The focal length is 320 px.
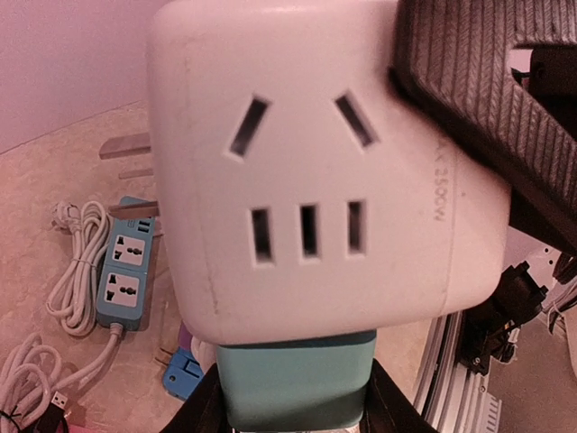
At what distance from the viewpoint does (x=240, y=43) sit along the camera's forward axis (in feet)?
0.139

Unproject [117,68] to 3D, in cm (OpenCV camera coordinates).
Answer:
(-32.5, -28.2, 49.8)

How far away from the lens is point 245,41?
42 millimetres

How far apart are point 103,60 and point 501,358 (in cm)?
87.8

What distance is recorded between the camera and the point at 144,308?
0.315 metres

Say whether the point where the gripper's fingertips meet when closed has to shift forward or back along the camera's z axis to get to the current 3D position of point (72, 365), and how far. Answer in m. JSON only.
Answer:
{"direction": "forward", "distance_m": 0.145}

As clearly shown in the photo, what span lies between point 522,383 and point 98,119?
0.914m

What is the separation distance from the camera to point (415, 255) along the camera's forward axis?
0.052 metres

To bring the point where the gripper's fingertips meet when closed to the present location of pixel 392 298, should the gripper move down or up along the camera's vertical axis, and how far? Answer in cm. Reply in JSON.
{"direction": "up", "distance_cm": 3.6}

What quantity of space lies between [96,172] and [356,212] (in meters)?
0.487

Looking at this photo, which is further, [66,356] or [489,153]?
[66,356]

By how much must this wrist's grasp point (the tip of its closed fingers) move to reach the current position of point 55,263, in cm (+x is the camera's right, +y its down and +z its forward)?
(-27.7, 0.4, 20.8)

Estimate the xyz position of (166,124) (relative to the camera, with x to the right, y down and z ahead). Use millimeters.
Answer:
(-19, -14, 45)

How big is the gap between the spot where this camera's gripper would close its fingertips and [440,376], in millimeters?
395

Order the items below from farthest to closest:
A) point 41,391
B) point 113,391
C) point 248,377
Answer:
point 113,391 > point 41,391 > point 248,377

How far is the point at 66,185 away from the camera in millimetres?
385

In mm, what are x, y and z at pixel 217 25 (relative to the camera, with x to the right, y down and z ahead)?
(-11, -29, 42)

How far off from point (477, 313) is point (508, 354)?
117mm

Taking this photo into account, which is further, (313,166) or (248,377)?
(248,377)

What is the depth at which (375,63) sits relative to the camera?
4.4 cm

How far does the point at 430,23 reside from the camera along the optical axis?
3.9 cm

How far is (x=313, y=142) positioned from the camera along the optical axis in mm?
47

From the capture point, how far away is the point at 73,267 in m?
0.287

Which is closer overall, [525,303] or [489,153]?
[489,153]

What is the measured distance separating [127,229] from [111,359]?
5.76 inches

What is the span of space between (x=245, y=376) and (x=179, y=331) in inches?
10.87

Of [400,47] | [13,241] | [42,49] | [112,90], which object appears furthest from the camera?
[112,90]
